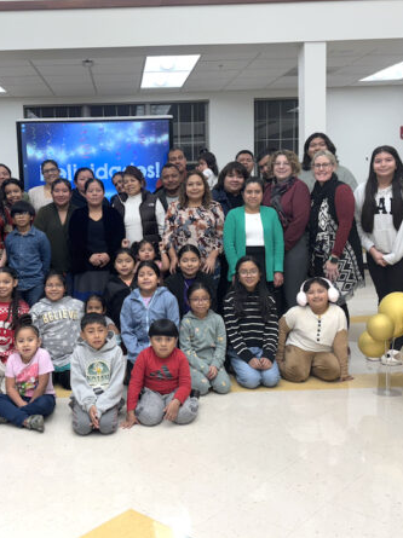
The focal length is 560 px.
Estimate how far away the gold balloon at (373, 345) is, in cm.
346.5
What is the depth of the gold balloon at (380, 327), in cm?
338.7
